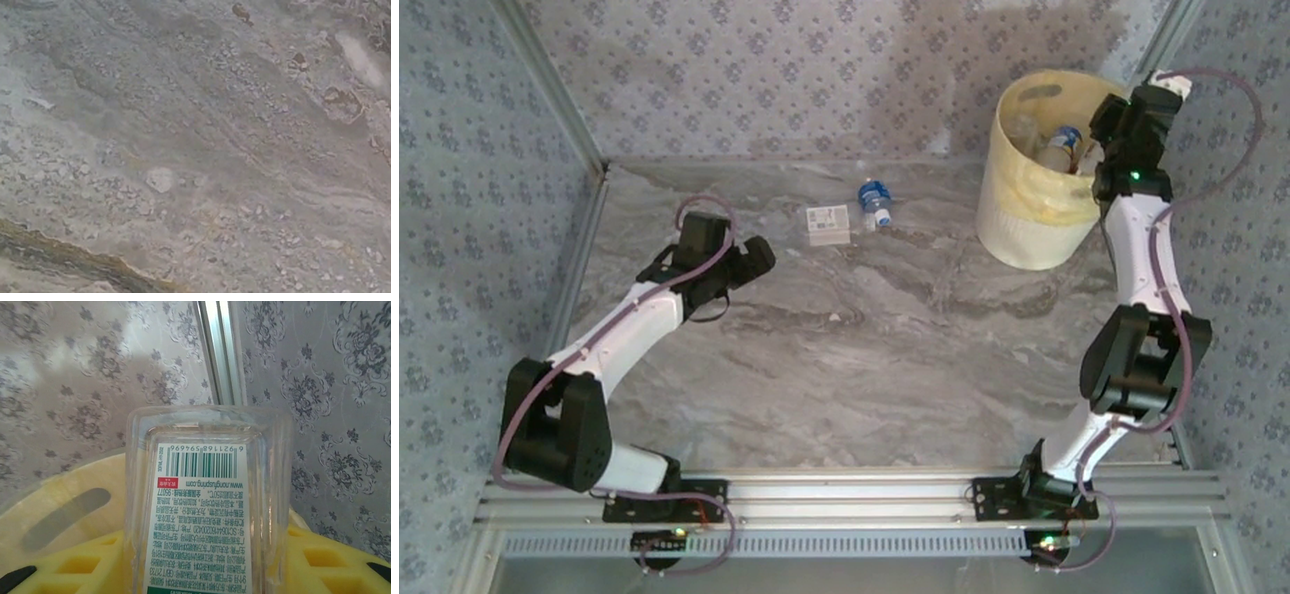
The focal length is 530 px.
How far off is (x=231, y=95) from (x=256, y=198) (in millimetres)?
46

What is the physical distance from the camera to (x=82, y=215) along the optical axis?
0.689 feet

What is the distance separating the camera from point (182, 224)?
0.721 feet

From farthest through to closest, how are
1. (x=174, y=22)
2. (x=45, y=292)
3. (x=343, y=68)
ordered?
(x=343, y=68), (x=174, y=22), (x=45, y=292)

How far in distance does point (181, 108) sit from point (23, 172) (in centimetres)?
6.5

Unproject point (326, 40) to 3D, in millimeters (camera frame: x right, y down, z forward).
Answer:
(63, -51, 249)

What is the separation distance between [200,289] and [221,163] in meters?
0.052

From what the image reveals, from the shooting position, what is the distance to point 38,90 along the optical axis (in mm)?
211

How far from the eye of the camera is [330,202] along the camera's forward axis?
0.240 metres

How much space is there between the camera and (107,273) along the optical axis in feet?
0.689

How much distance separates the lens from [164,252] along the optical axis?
0.217 metres

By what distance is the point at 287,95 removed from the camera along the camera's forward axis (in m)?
0.240

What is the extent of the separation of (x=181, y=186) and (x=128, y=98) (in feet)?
0.136

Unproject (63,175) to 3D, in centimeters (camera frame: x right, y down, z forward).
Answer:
(-4.9, 1.1, 21.0)

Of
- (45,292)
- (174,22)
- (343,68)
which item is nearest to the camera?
(45,292)

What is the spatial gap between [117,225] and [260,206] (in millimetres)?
60

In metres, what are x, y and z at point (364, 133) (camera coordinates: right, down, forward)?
(0.081, -0.006, 0.249)

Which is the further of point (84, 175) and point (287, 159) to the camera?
point (287, 159)

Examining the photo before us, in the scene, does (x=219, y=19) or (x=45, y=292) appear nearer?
(x=45, y=292)

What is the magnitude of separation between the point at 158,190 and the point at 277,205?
53 mm

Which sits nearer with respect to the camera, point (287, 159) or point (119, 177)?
point (119, 177)

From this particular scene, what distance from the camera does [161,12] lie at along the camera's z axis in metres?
0.228

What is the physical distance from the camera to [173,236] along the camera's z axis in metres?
0.218
